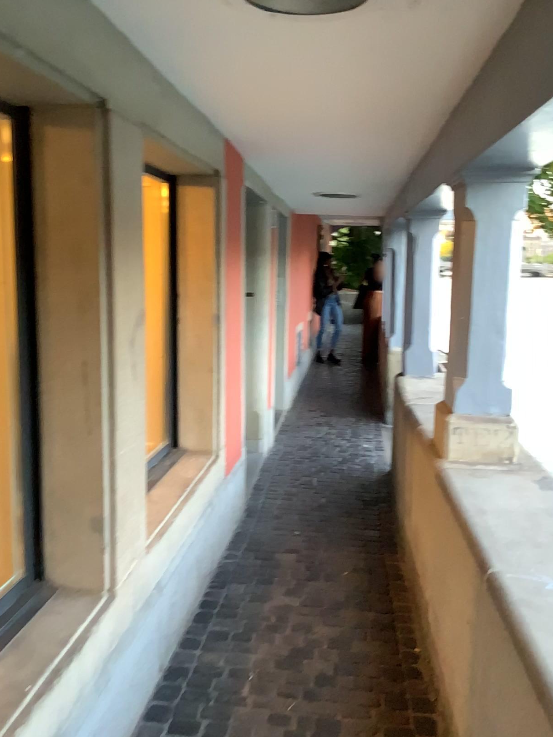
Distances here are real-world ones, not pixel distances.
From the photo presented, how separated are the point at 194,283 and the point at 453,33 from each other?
1893 millimetres

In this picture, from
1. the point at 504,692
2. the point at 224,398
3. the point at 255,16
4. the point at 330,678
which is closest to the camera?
the point at 504,692

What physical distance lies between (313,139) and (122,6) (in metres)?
1.90

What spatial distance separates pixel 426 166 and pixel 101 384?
275 centimetres

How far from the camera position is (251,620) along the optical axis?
296 centimetres

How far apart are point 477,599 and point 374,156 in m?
2.89

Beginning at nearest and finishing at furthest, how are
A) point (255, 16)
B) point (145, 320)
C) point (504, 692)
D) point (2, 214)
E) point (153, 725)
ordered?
point (504, 692)
point (255, 16)
point (2, 214)
point (153, 725)
point (145, 320)

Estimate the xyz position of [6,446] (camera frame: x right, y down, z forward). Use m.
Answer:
(-0.80, 0.23, 2.15)

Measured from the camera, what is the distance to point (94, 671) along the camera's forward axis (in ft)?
6.29

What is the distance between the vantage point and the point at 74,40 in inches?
66.8

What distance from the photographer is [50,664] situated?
1.73 metres

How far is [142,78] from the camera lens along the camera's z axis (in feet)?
7.22

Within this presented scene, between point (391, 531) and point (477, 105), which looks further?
point (391, 531)

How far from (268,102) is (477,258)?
3.33ft

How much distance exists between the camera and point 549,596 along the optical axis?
1.66m

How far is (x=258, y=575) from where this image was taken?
3.38 metres

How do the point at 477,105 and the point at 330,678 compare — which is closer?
the point at 477,105

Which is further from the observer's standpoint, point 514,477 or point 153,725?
point 514,477

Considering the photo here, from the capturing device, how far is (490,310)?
2.82m

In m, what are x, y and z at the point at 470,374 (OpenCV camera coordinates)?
(0.78, 0.03, 2.89)

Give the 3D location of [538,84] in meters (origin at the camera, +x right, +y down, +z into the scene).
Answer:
(0.61, -0.66, 1.67)

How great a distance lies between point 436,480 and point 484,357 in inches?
20.4

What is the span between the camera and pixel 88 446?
6.92ft
